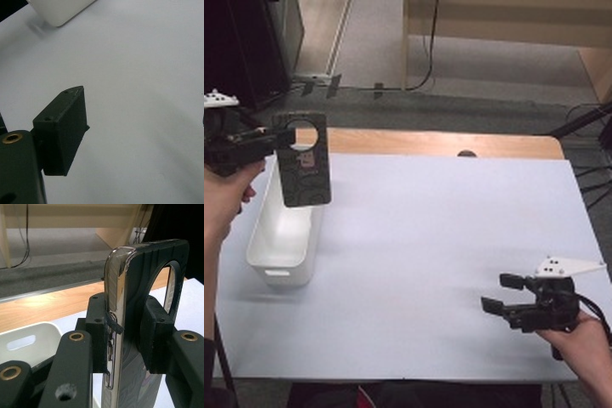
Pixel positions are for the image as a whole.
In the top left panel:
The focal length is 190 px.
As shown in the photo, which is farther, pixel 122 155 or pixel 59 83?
pixel 59 83

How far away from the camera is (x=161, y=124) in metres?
0.171

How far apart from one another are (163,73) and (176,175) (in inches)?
4.44

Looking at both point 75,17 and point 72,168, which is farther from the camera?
point 75,17

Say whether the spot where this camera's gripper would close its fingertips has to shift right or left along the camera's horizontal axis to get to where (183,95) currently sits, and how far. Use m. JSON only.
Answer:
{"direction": "right", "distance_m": 0.055}

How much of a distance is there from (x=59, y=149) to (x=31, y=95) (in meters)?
0.232

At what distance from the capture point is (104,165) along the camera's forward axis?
0.575 feet

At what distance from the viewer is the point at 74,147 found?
0.091 meters

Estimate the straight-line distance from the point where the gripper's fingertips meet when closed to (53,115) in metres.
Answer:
0.056

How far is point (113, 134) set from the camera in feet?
0.621

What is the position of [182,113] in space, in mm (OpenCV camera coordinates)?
(77, 11, 167)

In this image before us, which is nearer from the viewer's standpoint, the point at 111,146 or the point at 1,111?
the point at 111,146

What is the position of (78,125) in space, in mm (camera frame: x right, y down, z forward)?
(-11, 12, 96)

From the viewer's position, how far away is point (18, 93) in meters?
0.310

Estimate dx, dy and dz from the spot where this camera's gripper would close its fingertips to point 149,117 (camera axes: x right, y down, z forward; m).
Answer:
(0.021, 0.007, 0.071)

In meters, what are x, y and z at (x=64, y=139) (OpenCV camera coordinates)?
(-0.015, 0.016, 0.080)

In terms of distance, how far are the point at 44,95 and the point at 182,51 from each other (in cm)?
19.5

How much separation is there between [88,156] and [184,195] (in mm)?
96

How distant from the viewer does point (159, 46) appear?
23.2 centimetres

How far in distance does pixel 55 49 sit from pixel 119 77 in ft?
0.521

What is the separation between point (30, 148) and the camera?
0.070m

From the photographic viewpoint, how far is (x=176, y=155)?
0.487 ft

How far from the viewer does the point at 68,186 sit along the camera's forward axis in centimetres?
18.0

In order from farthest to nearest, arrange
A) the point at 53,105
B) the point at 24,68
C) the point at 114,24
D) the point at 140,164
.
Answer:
1. the point at 24,68
2. the point at 114,24
3. the point at 140,164
4. the point at 53,105

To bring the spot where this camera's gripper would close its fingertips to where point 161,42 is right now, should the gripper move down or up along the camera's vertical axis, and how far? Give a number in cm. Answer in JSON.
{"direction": "up", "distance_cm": 8.7}

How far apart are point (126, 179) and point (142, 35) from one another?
19.6cm

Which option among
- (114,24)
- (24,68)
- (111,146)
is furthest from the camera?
(24,68)
